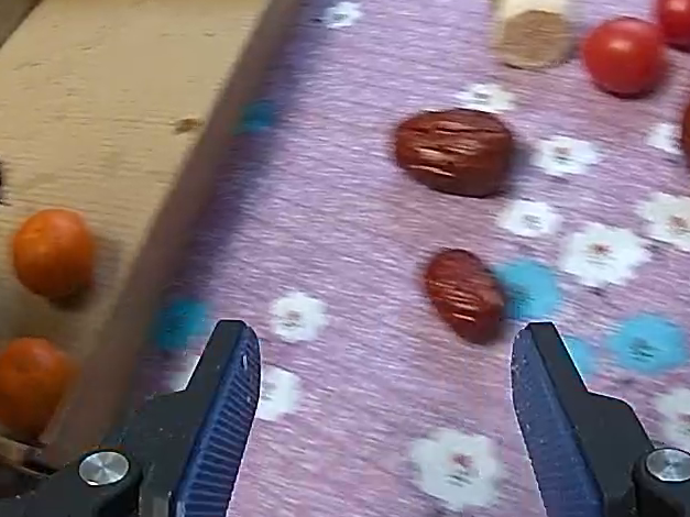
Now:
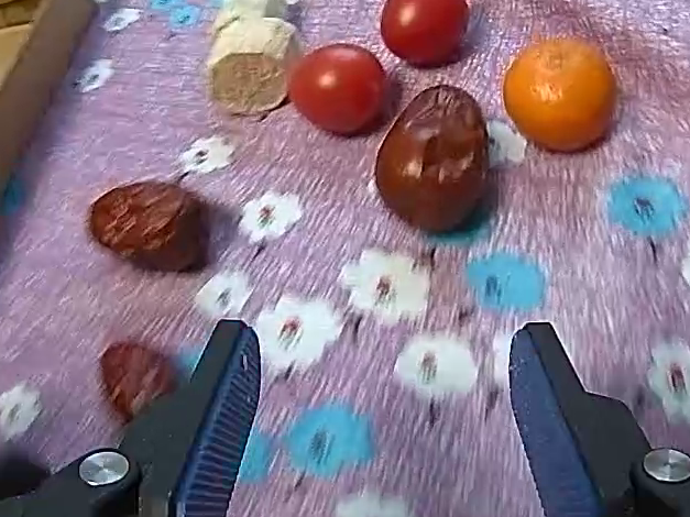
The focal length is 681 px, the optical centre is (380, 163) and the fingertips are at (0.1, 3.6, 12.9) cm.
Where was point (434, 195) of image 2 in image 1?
out of view
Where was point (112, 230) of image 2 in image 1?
[430, 149]
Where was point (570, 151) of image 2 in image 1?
out of view
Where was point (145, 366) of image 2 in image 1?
[472, 276]
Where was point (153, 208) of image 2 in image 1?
[476, 133]
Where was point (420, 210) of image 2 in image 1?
out of view
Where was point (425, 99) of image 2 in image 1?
out of view
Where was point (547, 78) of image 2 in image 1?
out of view
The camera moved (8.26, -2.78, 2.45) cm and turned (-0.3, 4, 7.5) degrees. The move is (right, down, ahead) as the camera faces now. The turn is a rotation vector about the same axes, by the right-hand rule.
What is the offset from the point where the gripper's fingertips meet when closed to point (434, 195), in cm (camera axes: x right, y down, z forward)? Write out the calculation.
In image 1: out of view, so can't triangulate
Estimated depth ≈ 17.9 cm
Right of the camera = (x - centre x) · depth / focal length = (434 - 380) · 17.9 / 681 = 1.4 cm
Down from the camera = (y - centre y) · depth / focal length = (195 - 163) · 17.9 / 681 = 0.8 cm
From the fingertips = (right, down, depth) - fingertips = (1.4, 0.8, 17.9) - (0.1, 3.6, 12.9) = (1.3, -2.8, 5.0) cm
Would the fingertips close on that exact spot? no
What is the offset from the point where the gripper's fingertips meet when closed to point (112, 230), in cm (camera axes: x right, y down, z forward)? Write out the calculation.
In image 1: (430, 149)
Lens distortion: noticeable, but triangulation still works here
Without the rotation = (430, 149) rotated by (0.3, -4, -7.5) degrees = (380, 142)
Disparity in x = 380 - 112 = 268 px
Pixels from centre = 380 - 380 = 0 px
Depth = (focal length · move right - pixels from centre · move ahead) / disparity = (681 · 8.26 - 0 · 2.45) / 268 = (5625.06 - 0) / 268 = 5625.06 / 268 = 21.0 cm
Right of the camera ≈ -8.8 cm
Down from the camera ≈ 2.2 cm
From the fingertips = (right, down, depth) - fingertips = (-8.8, 2.2, 21.0) - (0.1, 3.6, 12.9) = (-8.9, -1.4, 8.1) cm
Would the fingertips close on that exact spot? no
